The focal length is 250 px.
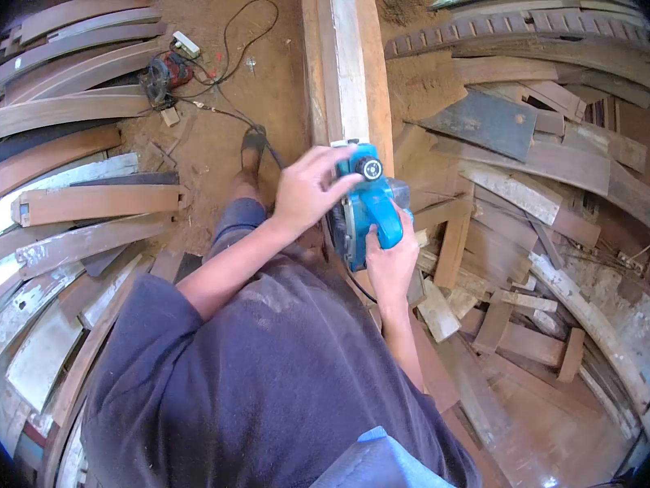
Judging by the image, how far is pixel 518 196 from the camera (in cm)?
101.7

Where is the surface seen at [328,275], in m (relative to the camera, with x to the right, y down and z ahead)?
(0.007, 0.062, 0.485)

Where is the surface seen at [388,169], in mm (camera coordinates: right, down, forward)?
(165, -193, 615)

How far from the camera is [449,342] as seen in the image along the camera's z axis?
124.6 centimetres

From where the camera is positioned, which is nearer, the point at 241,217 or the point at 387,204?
the point at 387,204

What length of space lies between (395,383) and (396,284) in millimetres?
148

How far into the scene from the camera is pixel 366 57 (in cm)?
48.1

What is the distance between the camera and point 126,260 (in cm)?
110.6

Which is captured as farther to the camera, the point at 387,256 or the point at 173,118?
the point at 173,118

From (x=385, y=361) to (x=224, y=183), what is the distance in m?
1.145

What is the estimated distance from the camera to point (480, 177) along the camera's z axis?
3.769ft

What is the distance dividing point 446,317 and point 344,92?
1.313m

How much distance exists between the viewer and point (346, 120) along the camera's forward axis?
42.3 cm

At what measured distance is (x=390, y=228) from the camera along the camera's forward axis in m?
0.364

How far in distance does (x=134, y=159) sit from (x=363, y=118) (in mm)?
1242

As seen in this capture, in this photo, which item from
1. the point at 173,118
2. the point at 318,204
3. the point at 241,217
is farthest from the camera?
the point at 173,118

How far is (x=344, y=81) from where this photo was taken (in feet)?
1.271

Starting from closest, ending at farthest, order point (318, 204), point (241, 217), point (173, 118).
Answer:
point (318, 204) < point (241, 217) < point (173, 118)

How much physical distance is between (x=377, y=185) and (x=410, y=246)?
123 mm

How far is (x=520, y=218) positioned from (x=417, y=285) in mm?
728

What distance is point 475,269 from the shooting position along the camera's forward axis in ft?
4.206

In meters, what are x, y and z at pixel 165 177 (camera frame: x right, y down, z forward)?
(-0.833, -0.337, 1.076)
